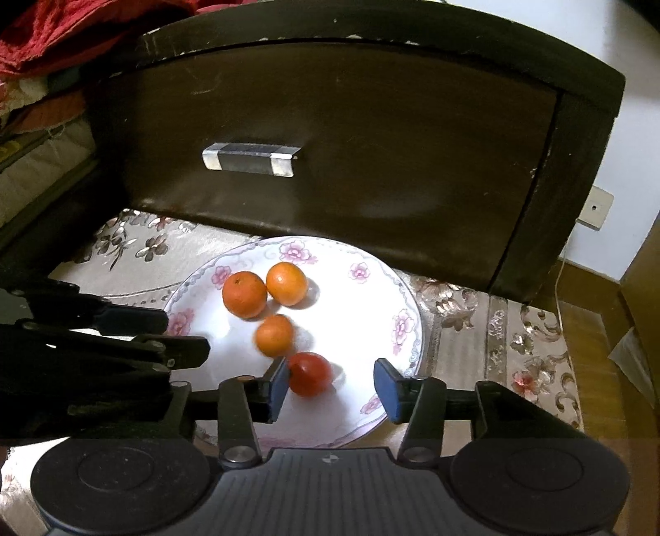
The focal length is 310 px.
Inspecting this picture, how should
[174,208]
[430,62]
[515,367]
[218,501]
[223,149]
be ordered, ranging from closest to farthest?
[218,501], [430,62], [515,367], [223,149], [174,208]

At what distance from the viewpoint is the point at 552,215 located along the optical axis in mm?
180

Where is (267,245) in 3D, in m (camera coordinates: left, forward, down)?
(0.055, 0.252, -0.039)

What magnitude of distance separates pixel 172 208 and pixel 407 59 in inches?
11.71

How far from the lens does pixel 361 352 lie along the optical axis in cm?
20.5

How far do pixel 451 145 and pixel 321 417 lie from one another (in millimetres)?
197

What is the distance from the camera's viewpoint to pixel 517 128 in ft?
0.504

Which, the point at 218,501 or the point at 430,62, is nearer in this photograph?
the point at 218,501

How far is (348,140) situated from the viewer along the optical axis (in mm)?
206

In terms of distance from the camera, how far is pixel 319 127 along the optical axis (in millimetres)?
205

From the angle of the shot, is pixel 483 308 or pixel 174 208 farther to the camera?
pixel 174 208

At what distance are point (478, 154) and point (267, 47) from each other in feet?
0.563

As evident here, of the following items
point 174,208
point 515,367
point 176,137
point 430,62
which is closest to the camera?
point 430,62

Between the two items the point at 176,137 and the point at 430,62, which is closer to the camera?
the point at 430,62

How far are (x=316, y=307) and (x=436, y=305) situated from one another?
0.098 m

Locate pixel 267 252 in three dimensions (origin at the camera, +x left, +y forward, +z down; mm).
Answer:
(55, 253, -33)

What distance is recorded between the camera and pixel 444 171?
197 mm

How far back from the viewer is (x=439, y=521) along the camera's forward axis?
0.122 feet

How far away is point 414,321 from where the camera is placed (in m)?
0.192

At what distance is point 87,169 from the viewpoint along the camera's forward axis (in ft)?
0.996

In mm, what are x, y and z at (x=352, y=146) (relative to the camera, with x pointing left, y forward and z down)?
(-15, 209, -107)

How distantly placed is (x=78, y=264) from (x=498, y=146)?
442 millimetres

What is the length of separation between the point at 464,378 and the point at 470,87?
0.198 m
